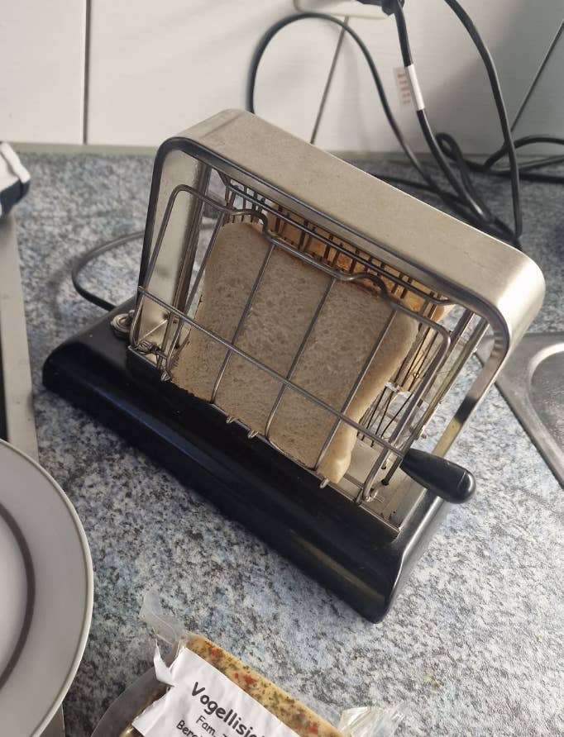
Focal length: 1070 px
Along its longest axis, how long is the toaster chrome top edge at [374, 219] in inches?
Looks like 7.2 inches.
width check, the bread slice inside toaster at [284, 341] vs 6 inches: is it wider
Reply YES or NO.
NO.
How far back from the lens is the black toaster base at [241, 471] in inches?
The depth is 23.2 inches.
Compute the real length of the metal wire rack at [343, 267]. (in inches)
It measures roughly 7.0 inches.
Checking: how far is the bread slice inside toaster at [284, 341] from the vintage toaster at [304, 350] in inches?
My estimate is 0.5 inches.
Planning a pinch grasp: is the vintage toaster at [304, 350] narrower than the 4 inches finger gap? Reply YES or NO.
NO.
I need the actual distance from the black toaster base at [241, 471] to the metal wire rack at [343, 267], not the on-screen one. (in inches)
Just about 4.9 inches.
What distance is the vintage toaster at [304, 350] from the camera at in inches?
Around 22.1 inches.
